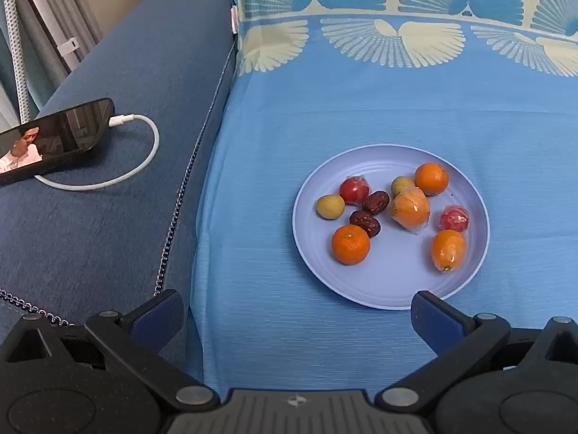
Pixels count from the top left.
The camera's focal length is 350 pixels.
Which side of the phone would you tap to send it toward the middle of the picture, right or left?
left
To get the pale blue plate at x=397, y=267 more centred, should the arm rotate the camera a bit right?
yes
Which side of the phone, left or right as the camera sees it, would you poke so that it slides closer to the small orange fruit at x=350, y=243?
left
If the camera pans steadily, which direction, left or right, keeps the pale blue plate at x=397, y=267 in view the longest?
right
